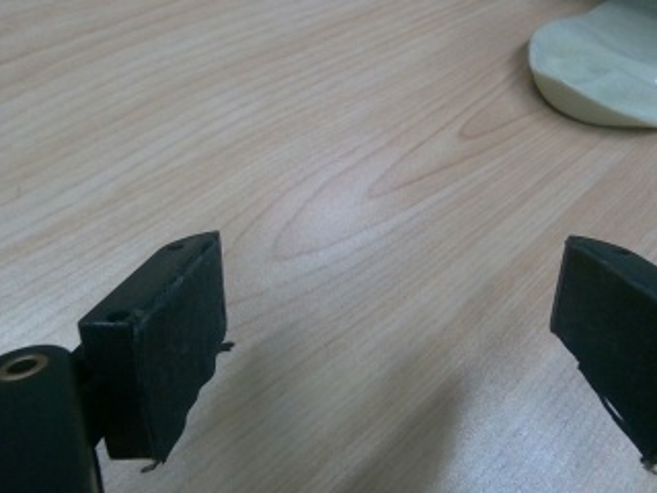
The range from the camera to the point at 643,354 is 7 centimeters.
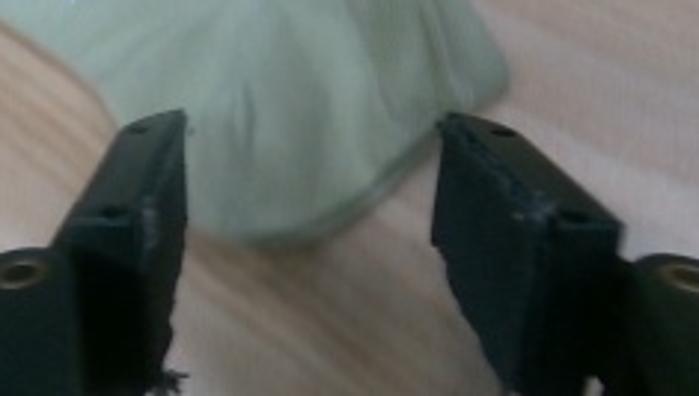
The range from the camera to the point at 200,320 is 13 centimeters.
